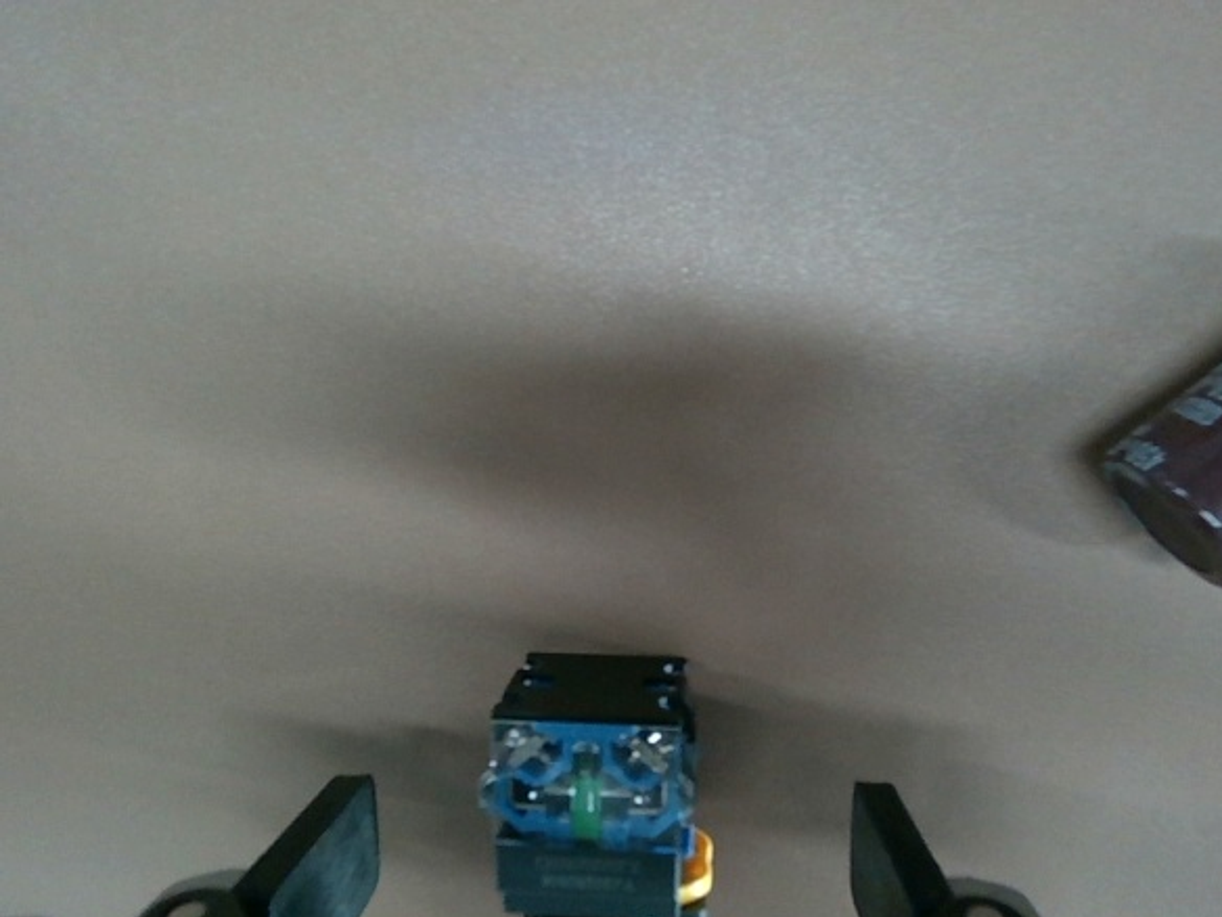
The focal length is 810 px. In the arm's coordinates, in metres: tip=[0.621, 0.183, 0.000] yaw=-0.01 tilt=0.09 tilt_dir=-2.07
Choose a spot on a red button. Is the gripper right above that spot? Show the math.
Red button: at (593, 828)
Going straight down, the gripper lands at: (621, 800)
Offset right in the image ≈ -0.003 m
Offset up in the image ≈ 0.009 m (as if seen from straight overhead; perspective puts the point's pixel below the landing spot)
Image right, in the arm's axes = (cos(yaw), sin(yaw)) = (cos(-0.01), sin(-0.01)) = (1.000, -0.010)
Image up, in the arm's axes = (-sin(yaw), cos(yaw)) = (0.010, 1.000)
Move = offset right * image right + offset up * image up = -0.003 * (1.000, -0.010) + 0.009 * (0.010, 1.000) = (-0.003, 0.009) m
Target = tip + move = (0.621, 0.183) + (-0.003, 0.009) = (0.618, 0.192) m
Distance to move = sqrt((-0.003)^2 + 0.009^2) = 0.009 m
Lined up (within 0.02 m)? 0.009 < 0.02, so yes
